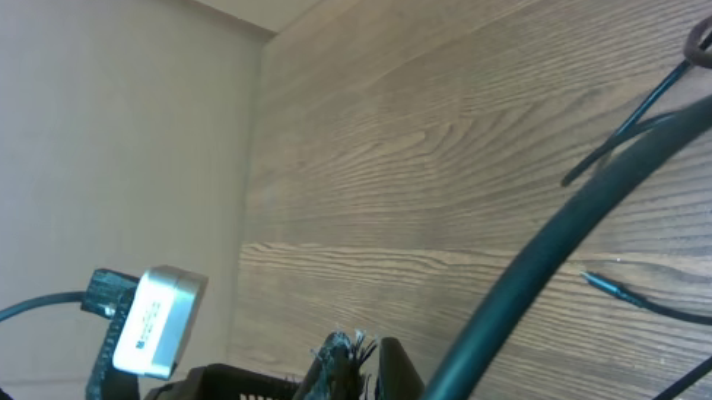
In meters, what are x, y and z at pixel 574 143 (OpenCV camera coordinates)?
(0.164, -0.042, 0.347)

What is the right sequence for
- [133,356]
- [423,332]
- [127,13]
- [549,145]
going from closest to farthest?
[133,356] → [549,145] → [423,332] → [127,13]

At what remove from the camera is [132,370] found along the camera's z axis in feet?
0.635

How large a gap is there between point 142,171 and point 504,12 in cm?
62.4

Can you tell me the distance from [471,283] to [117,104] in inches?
25.56

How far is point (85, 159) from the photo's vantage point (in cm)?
74.6

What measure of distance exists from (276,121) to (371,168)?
306 millimetres

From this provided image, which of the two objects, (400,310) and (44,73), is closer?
(400,310)

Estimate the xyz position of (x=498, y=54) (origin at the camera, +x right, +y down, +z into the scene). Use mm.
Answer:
(129, -132, 420)

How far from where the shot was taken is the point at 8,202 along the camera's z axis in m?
0.690

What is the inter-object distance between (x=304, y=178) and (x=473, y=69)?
32.8 centimetres

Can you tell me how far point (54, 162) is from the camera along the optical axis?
0.723m

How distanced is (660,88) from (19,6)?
0.834m

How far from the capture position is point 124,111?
781mm

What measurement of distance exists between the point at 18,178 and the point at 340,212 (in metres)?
0.482

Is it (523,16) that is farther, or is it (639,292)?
(523,16)

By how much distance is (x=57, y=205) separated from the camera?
722mm

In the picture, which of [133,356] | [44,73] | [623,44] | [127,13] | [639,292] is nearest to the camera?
[133,356]

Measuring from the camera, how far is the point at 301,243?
0.673 meters

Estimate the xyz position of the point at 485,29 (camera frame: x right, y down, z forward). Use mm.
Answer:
(122, -161, 438)

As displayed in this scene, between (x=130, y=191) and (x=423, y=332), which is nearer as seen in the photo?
(x=423, y=332)

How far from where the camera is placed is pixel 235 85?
0.885 metres

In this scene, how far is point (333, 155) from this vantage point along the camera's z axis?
633 mm
